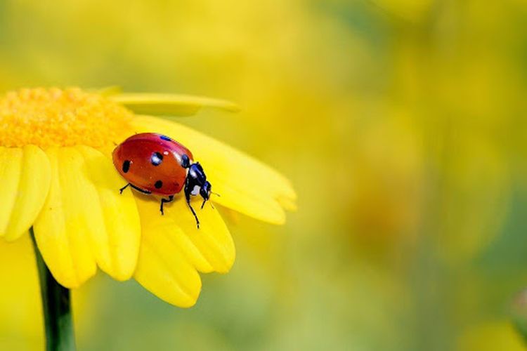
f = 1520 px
How far from the camera would you say the yellow petal @ [229, 172] is? Give it in metres. Roughly is fine.
0.10 metres.
